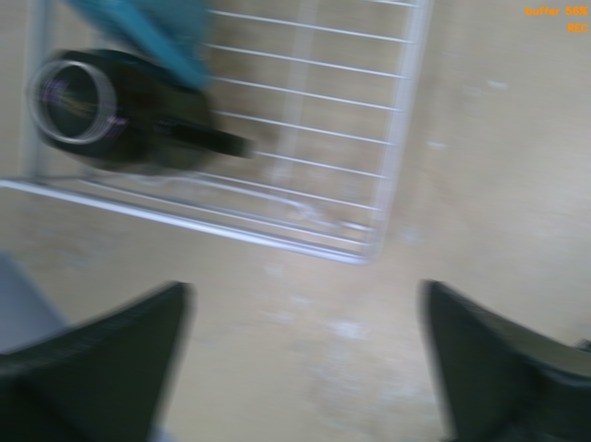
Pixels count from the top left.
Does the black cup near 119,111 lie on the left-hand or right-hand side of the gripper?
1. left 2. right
1. left
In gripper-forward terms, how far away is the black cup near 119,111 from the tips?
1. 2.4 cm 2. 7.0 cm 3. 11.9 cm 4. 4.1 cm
3. 11.9 cm
